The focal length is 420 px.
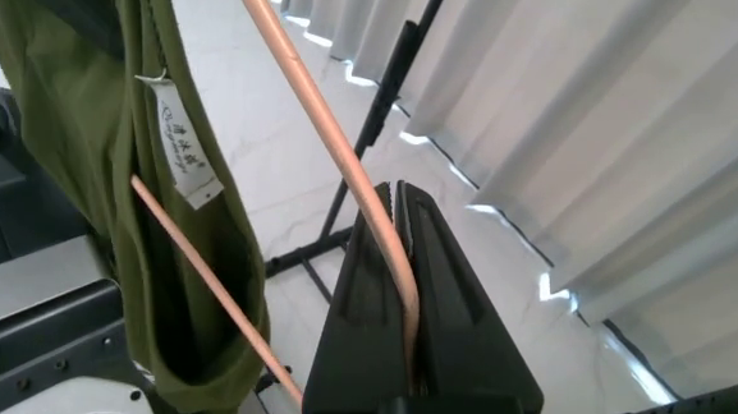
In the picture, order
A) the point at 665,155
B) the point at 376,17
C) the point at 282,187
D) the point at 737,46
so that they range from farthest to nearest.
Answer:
the point at 376,17
the point at 282,187
the point at 665,155
the point at 737,46

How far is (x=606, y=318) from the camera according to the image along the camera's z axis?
4.530ft

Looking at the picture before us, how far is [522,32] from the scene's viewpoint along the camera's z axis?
1.298 meters

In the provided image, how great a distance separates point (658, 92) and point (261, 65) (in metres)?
1.398

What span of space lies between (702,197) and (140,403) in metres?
1.285

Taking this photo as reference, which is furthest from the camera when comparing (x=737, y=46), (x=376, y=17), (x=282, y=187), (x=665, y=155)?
(x=376, y=17)

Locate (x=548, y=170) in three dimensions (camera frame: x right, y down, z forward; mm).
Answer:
(599, -122, 1399)

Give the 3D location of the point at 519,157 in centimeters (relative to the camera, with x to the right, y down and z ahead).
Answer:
(51.2, -16.8, 142.0)

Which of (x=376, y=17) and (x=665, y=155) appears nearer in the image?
(x=665, y=155)

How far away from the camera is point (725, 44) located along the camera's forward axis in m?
0.945

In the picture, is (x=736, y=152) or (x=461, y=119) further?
(x=461, y=119)

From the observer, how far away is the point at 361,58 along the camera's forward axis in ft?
5.984

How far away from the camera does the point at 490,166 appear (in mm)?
1566

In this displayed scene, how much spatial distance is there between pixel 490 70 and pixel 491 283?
0.728 metres

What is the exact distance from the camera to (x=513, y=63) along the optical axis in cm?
135.6

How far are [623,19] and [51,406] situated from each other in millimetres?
1339

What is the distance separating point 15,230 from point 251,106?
1279 millimetres

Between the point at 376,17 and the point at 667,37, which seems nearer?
the point at 667,37

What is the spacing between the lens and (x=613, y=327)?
1.403 m

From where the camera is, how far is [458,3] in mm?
1429

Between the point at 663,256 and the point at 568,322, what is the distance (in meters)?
0.376

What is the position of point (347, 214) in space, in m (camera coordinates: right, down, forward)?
(-0.075, 0.024, 1.386)

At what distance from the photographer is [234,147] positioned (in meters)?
1.422
